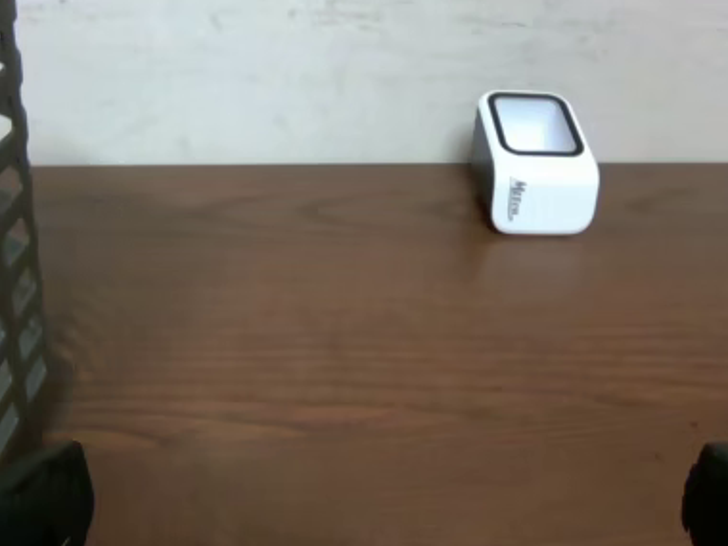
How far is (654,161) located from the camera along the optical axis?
26.72 inches

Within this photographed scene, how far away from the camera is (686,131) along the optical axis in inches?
26.03

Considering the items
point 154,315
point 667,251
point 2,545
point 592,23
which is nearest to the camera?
point 2,545

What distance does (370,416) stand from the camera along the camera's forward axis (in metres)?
0.345

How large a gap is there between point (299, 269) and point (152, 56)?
0.831ft

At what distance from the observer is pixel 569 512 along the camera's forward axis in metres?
0.297

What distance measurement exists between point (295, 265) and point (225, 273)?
0.052m

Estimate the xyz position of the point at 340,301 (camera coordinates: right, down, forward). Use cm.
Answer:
(-1.6, 2.0, 43.4)

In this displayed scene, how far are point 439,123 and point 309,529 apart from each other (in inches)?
17.39

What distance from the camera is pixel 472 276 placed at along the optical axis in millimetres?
468

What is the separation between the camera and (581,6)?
57.5 cm

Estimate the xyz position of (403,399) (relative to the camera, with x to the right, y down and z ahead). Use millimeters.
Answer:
(23, 72, 357)

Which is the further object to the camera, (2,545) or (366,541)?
(366,541)

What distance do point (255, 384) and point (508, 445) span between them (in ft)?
0.478

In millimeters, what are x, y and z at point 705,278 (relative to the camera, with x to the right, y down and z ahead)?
(270, 4, 479)

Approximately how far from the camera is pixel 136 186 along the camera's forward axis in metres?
0.572

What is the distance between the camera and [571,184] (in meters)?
0.495

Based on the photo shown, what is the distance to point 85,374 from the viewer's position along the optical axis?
363mm

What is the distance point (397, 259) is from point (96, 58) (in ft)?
1.068

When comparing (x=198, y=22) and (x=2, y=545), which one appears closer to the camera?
(x=2, y=545)

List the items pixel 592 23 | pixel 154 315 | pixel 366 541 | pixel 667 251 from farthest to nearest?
pixel 592 23 → pixel 667 251 → pixel 154 315 → pixel 366 541

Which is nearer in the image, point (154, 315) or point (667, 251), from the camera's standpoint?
point (154, 315)

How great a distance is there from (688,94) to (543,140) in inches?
9.48
